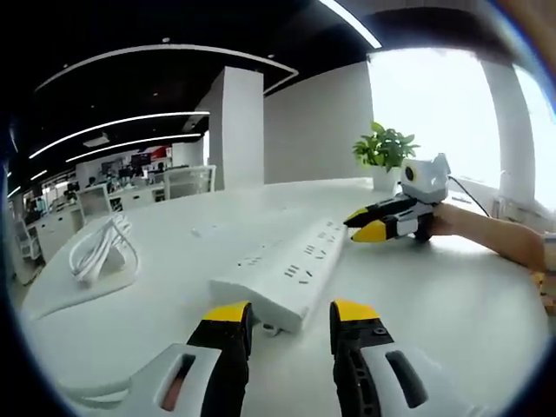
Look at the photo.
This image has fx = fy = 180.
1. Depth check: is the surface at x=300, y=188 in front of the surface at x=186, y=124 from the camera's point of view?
yes
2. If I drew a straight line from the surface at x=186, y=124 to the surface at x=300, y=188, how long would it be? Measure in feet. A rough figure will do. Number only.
18
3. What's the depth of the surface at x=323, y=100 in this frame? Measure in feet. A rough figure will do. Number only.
8
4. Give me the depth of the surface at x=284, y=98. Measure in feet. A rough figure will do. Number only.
10
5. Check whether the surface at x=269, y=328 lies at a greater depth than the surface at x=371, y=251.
no
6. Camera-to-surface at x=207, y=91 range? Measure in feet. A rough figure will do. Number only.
10
